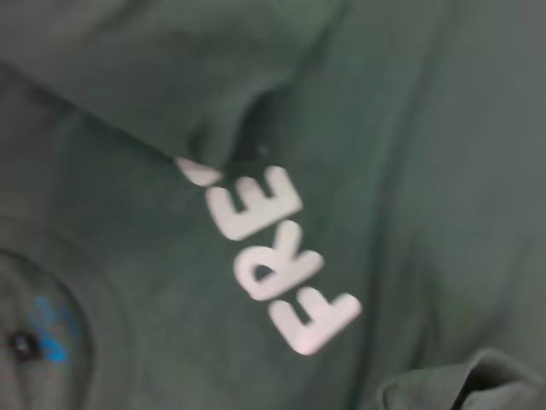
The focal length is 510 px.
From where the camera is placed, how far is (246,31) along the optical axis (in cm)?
36.3

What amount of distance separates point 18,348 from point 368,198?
0.225 meters

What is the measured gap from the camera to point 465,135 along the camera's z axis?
362 millimetres

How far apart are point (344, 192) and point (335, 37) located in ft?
0.381

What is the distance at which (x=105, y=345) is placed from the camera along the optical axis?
0.966ft

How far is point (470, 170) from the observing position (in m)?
0.354

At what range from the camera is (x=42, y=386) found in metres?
0.285

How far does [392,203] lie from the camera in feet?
1.102

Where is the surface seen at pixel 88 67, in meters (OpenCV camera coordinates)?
(-0.122, -0.089, 0.335)

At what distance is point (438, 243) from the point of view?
1.078ft

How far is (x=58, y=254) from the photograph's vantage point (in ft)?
1.001

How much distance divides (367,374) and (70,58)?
270 mm

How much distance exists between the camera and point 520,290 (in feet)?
1.080

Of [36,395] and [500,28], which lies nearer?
[36,395]

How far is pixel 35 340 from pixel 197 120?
0.161 m

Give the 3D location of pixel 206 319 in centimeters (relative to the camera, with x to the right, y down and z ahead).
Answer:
(-4.3, 6.6, 30.6)

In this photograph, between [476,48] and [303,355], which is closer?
[303,355]

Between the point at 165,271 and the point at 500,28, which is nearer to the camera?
the point at 165,271

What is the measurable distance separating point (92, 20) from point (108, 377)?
0.227 meters

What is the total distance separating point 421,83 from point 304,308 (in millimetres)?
180

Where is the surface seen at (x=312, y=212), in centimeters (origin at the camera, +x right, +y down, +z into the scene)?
(2.2, 0.4, 33.4)
